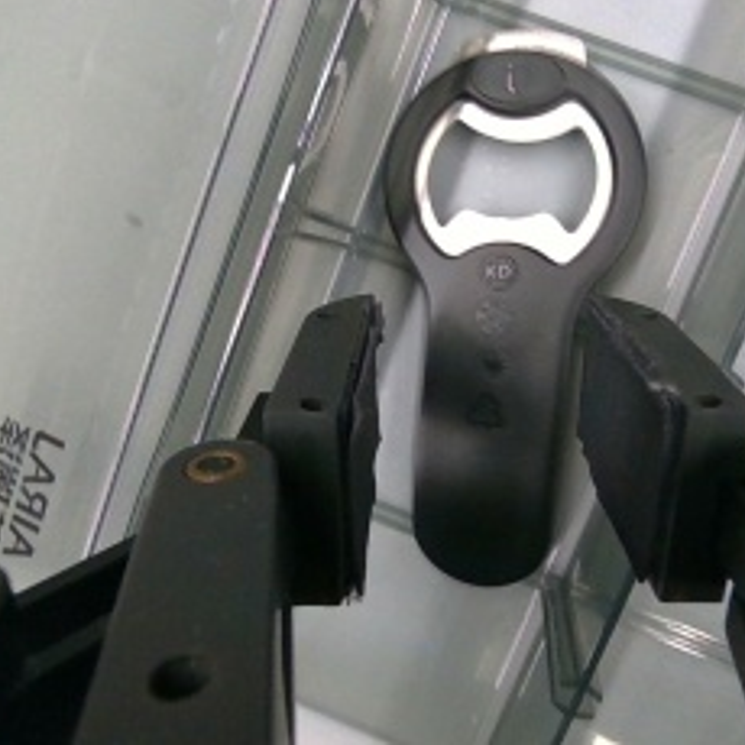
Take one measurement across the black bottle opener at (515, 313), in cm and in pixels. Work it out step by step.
Physical span ≈ 9.8 cm
Opposite edges: (515, 34), (515, 578)
Span in pixels = 578 - 34 = 544 px
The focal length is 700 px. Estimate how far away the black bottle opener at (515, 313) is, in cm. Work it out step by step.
Depth = focal length * physical span / span in pixels = 700 * 9.8 / 544 = 12.6 cm
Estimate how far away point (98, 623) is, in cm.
6.7
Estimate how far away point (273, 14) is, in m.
0.133
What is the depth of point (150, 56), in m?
0.137
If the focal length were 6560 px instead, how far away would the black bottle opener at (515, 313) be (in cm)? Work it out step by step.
Depth = focal length * physical span / span in pixels = 6560 * 9.8 / 544 = 118.2 cm
